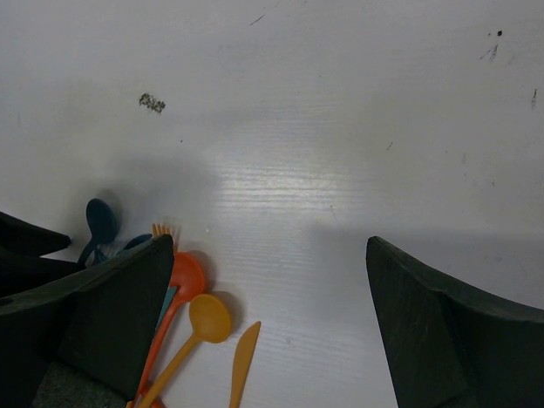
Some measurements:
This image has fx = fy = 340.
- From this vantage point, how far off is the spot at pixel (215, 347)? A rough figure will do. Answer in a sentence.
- Seen from the camera, the spot at pixel (215, 347) lies at a depth of 28 cm.
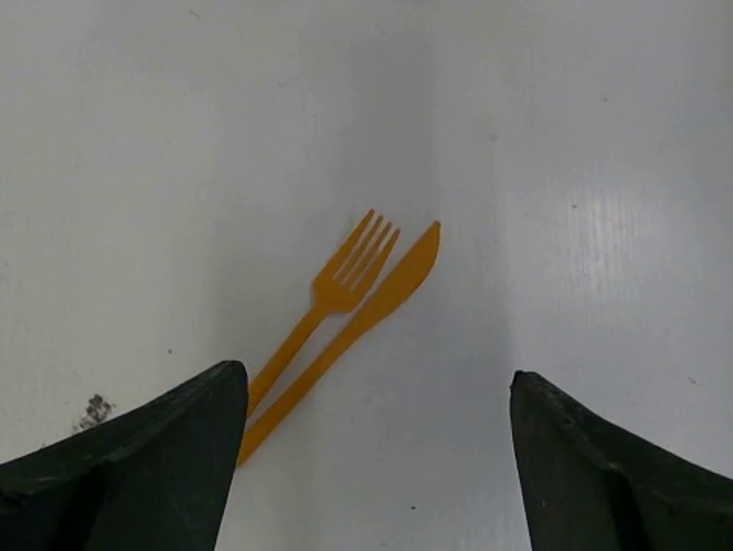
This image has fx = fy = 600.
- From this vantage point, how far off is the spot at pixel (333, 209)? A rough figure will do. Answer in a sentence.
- Seen from the camera, the spot at pixel (333, 209) lies at a depth of 29 cm.
